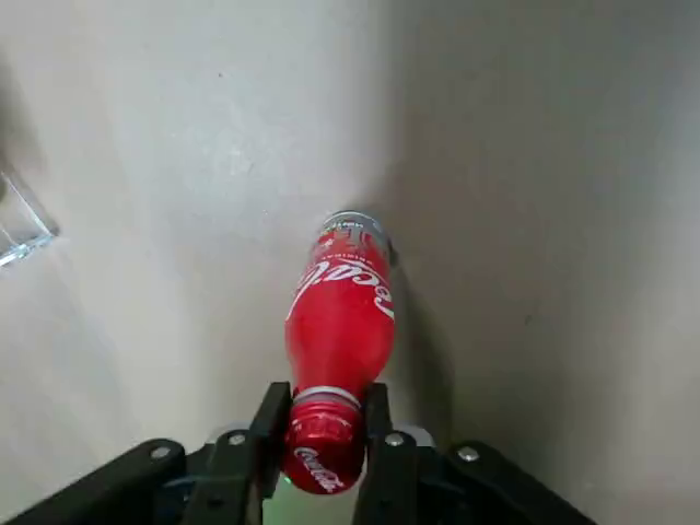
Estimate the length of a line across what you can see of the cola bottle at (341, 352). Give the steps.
Real size ~ 4.3 cm
Opposite edges: (287, 352), (389, 353)
Size in pixels = sqrt((389 - 287)**2 + (353 - 352)**2) = 102 px
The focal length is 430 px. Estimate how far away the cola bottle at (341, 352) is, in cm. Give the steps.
Depth = focal length * real size / size in pixels = 430 * 4.3 / 102 = 18.1 cm
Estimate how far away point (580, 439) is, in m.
0.348
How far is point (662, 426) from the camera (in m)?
0.335
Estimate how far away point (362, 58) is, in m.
0.248
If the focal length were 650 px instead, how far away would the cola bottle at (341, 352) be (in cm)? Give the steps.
Depth = focal length * real size / size in pixels = 650 * 4.3 / 102 = 27.4 cm
